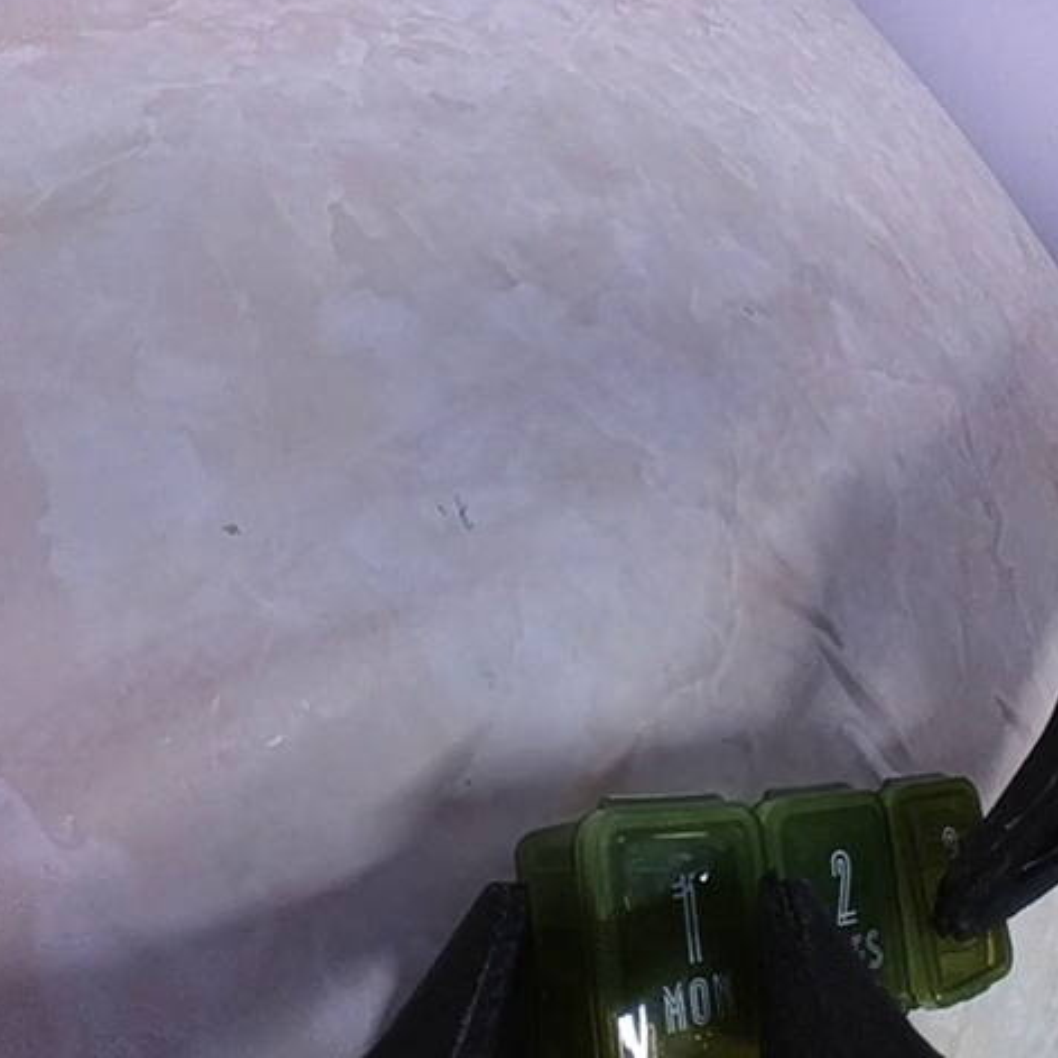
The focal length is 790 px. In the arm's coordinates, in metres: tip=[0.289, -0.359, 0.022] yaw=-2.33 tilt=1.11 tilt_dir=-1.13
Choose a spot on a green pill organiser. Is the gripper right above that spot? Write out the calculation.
Green pill organiser: at (700, 902)
Spot straight below the gripper: (644, 912)
Gap right in the picture ≈ 0.003 m
Gap up in the picture ≈ 0.001 m
Picture right, in the arm's axes = (cos(yaw), sin(yaw)) = (cos(-2.33), sin(-2.33)) = (-0.688, -0.725)
Picture up, in the arm's axes = (-sin(yaw), cos(yaw)) = (0.725, -0.688)
Move = gap right × picture right + gap up × picture up = 0.003 × (-0.688, -0.725) + 0.001 × (0.725, -0.688) = (-0.001, -0.003) m
New position = tip + move = (0.289, -0.359) + (-0.001, -0.003) = (0.288, -0.362) m
Length of the move = √((-0.001)² + (-0.003)²) = 0.003 m
Lined up (within 0.02 m)? 0.003 < 0.02, so yes
